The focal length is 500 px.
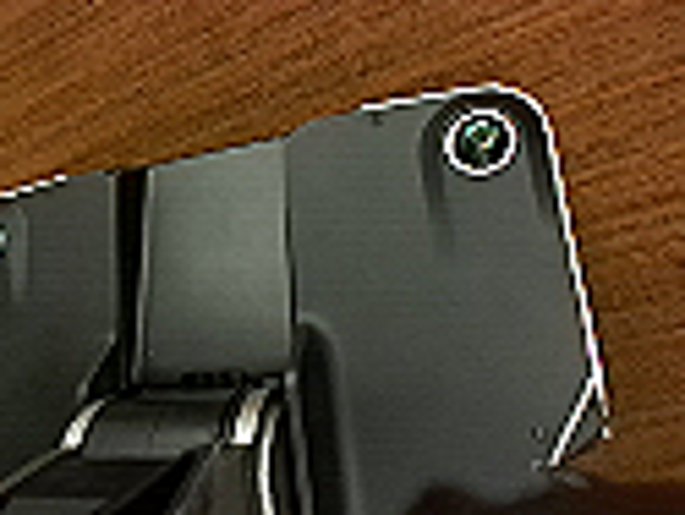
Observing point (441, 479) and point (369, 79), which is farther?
point (369, 79)

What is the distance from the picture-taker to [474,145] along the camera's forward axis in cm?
42.1

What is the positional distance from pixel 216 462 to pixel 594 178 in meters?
0.56

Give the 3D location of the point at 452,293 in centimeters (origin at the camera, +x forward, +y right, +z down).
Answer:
(40.7, 8.7, 2.9)

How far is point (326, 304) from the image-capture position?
42.9 centimetres

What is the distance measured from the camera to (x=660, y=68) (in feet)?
2.09

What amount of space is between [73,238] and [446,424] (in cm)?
41.2

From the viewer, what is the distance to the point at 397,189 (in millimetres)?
429

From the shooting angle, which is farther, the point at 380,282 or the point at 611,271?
the point at 611,271

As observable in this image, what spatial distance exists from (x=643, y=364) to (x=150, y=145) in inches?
29.61

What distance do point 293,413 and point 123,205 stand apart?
0.28m

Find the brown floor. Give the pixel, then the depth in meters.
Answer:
[46, 84], 0.824 meters

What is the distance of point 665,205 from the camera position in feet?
2.06

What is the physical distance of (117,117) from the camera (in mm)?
791

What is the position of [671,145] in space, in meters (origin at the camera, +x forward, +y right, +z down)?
(0.632, 0.394, -0.136)

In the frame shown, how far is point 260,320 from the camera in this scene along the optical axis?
1.509 feet

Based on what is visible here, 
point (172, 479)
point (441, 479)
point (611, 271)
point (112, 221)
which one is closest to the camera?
point (172, 479)

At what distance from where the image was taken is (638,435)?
2.048 feet
